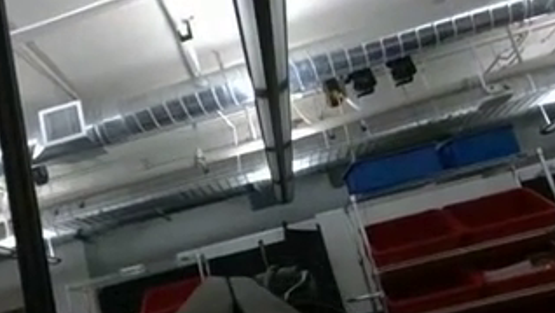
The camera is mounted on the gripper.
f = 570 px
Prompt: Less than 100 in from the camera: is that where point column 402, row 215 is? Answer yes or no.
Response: No.

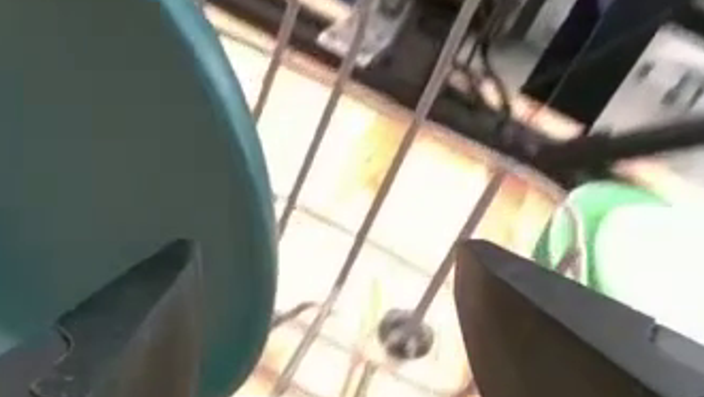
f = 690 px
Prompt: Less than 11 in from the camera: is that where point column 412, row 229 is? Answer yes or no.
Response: No.

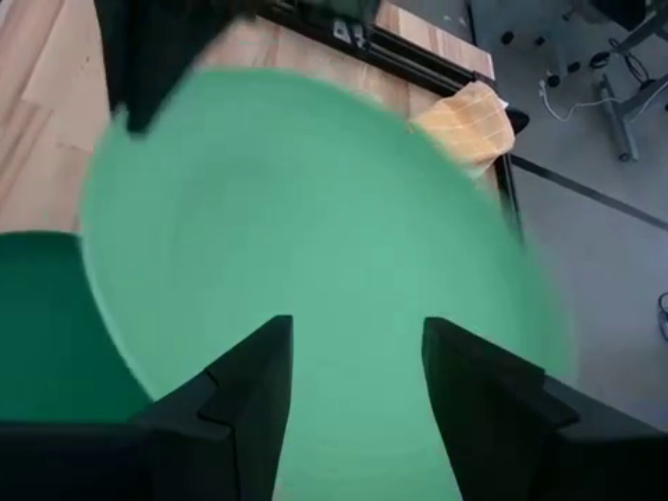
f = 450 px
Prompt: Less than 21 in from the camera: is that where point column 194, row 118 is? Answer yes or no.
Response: Yes.

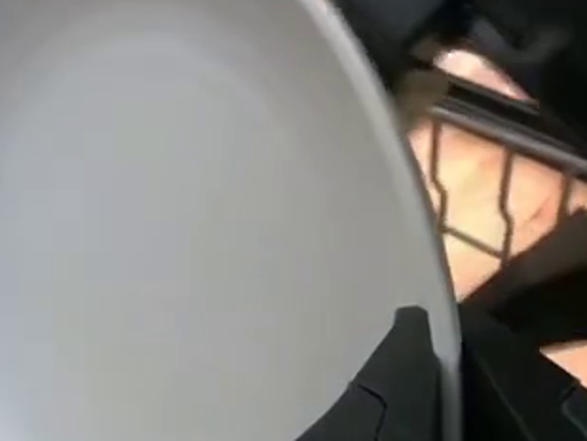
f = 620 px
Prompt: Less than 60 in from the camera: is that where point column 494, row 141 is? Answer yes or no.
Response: Yes.

